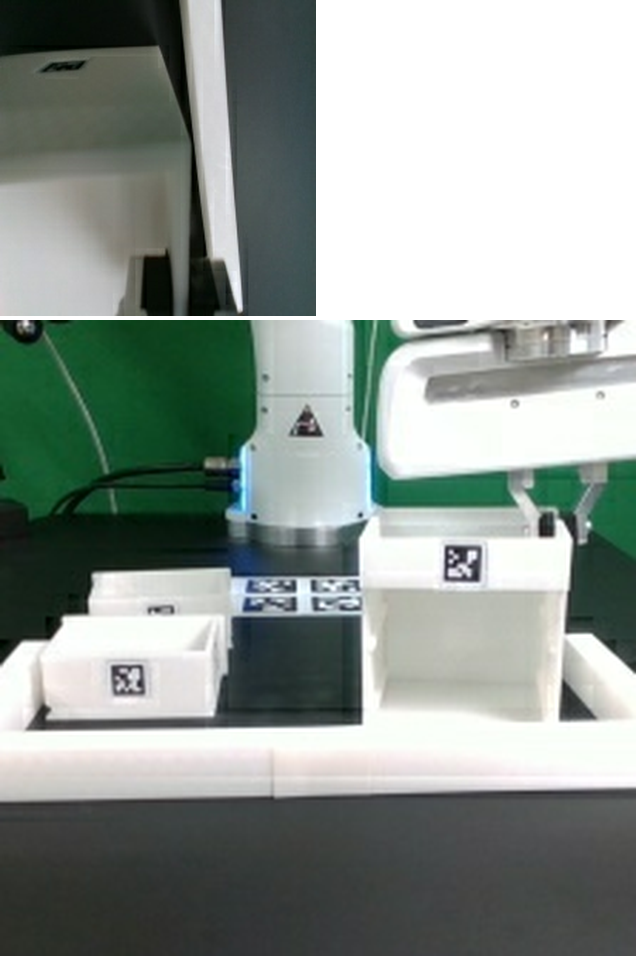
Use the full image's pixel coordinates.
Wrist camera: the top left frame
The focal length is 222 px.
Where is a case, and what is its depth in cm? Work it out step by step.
Position in the image: (209, 141)
Opposite edges: (197, 156), (231, 153)
Size in the image = √((231 - 197)² + (156 - 153)²) = 34 px
Physical size ≈ 2.5 cm
Distance from the camera = focal length × physical size / size in the image = 222 × 2.5 / 34 = 16.3 cm
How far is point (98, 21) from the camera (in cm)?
16.3
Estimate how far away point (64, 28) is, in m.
0.161
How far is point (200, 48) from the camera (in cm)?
14.5
